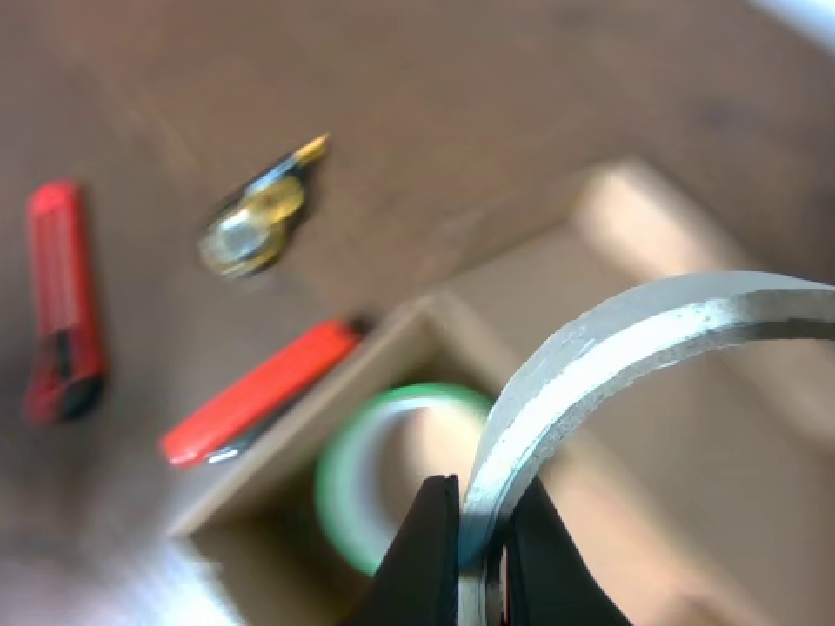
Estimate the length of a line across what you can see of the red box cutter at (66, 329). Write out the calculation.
Actual span ≈ 14.5 cm
Edge pixels: (66, 418), (68, 183)
Apparent span = √((68 − 66)² + (418 − 183)²) = 235 px
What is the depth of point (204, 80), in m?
0.369
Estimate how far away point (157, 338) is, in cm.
33.2
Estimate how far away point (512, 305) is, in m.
0.248
